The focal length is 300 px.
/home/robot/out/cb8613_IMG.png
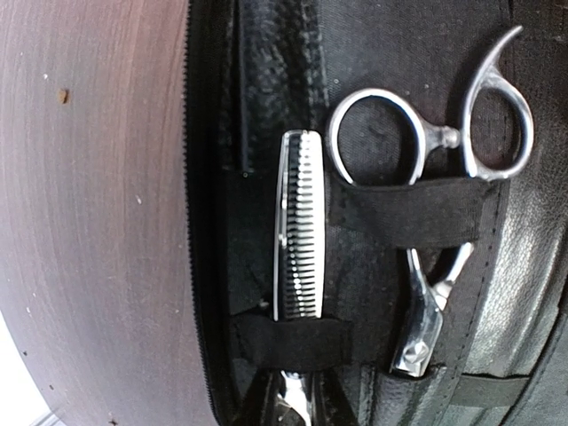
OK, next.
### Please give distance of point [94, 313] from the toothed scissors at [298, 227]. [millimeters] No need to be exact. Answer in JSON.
{"value_mm": 170}

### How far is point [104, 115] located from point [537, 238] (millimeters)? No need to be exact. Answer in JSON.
{"value_mm": 176}

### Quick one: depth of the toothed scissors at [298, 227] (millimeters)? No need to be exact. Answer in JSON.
{"value_mm": 79}

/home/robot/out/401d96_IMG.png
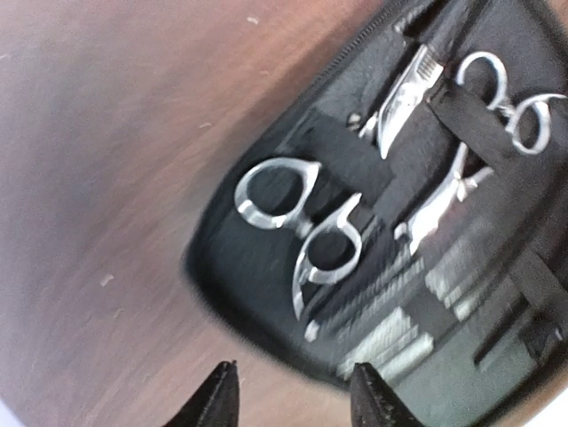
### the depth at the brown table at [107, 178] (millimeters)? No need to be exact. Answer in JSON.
{"value_mm": 145}

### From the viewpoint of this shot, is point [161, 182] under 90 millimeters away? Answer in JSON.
{"value": false}

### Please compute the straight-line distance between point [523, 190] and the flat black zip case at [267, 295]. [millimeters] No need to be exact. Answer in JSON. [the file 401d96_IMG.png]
{"value_mm": 134}

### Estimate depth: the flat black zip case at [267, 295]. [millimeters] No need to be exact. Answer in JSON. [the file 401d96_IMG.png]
{"value_mm": 137}

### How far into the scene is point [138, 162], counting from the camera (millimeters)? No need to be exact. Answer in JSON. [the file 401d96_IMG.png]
{"value_mm": 141}

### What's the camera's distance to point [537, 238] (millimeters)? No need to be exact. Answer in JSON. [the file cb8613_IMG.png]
{"value_mm": 69}

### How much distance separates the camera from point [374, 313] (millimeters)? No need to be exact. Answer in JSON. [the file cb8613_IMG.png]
{"value_mm": 91}

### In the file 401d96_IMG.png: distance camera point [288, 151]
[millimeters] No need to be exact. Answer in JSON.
{"value_mm": 119}

